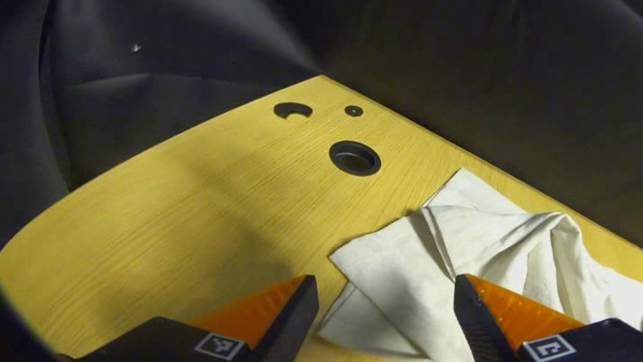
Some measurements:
**Question:** Find the depth of pixel (209, 3). Reply in plain English.
**Answer:** Pixel (209, 3) appears at a camera distance of 321mm.

**Question:** Guess how far pixel (335, 235) is from the lens. Reply in plain English.
**Answer:** Pixel (335, 235) is at a depth of 220mm.

**Question:** Distance, pixel (440, 9) to pixel (580, 75)? Reply in plain English.
**Answer:** The direct distance between pixel (440, 9) and pixel (580, 75) works out to 156mm.

**Question:** Between pixel (620, 94) and pixel (209, 3), how far is it? Reply in plain English.
**Answer:** Taking depth into account, pixel (209, 3) and pixel (620, 94) are 523mm apart.

**Question:** Please tell me the depth of pixel (229, 4) as seen from the camera. Reply in plain English.
**Answer:** Along the camera's viewing axis, pixel (229, 4) is 324mm out.

**Question:** Pixel (620, 94) farther than pixel (287, 317) by? Reply in plain English.
**Answer:** The distance from the camera to pixel (620, 94) minus the distance to pixel (287, 317) comes out to 36mm.

